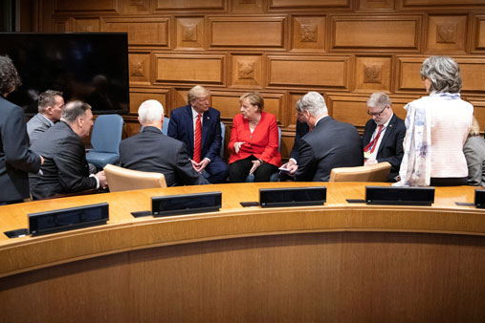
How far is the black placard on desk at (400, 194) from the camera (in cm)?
243.6
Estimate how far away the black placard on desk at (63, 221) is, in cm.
203.9
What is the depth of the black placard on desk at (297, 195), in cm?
238.5
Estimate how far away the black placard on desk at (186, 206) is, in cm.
226.6
